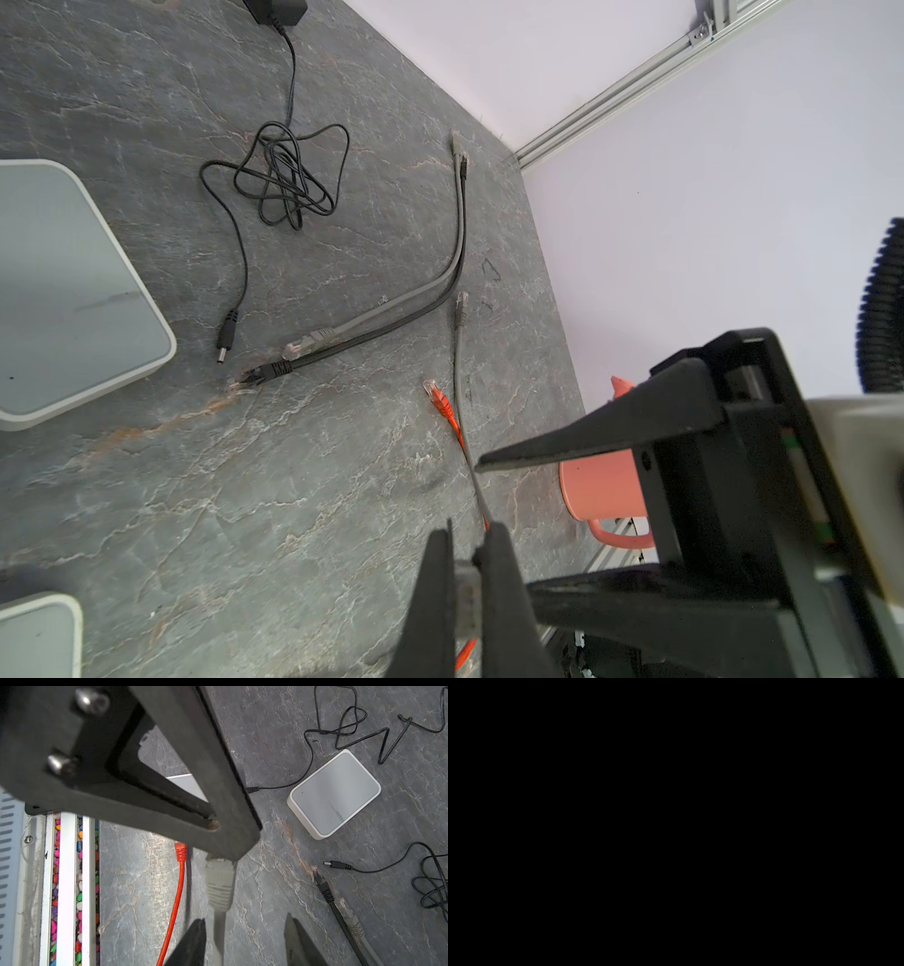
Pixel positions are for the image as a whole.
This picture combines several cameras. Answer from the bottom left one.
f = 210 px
Question: Check: the white switch at 335,794 nearer than 0.4 m to camera? Reply YES or NO.
Answer: YES

Question: whats closer to the camera the point at 248,772 or the point at 222,778
Answer: the point at 222,778

Question: Need to know the nearer one: the point at 226,898 or the point at 44,850.
Answer: the point at 226,898

Question: Distance, the point at 236,851 to the white switch at 335,794?
Answer: 0.219 m

Question: Estimate the distance between the camera and the point at 315,696.
Answer: 0.299 m

Question: Estimate how far from the lens the point at 236,851 is.
Answer: 0.081 m

Question: Where along the depth axis is the point at 184,963, counting from the camera?
Answer: 0.071 m

Question: How far is the point at 248,772 away from the point at 184,963?
Answer: 0.250 m

